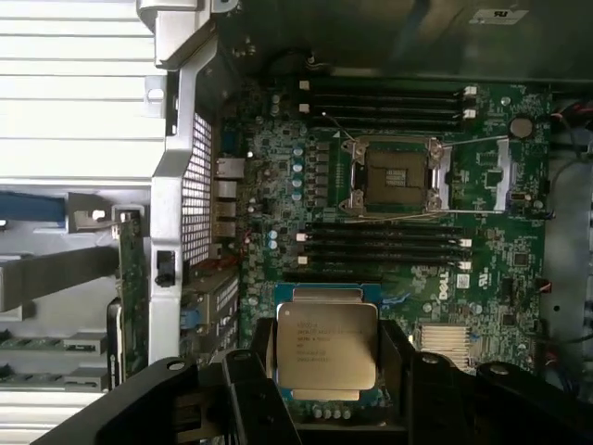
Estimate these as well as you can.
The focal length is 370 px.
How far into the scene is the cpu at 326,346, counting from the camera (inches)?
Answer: 5.5 inches
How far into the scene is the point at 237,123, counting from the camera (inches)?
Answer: 13.6 inches
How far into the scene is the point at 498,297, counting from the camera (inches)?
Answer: 13.6 inches
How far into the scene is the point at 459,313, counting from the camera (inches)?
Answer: 13.7 inches
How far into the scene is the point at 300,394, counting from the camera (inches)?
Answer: 5.6 inches
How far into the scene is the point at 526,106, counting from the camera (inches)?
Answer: 13.4 inches
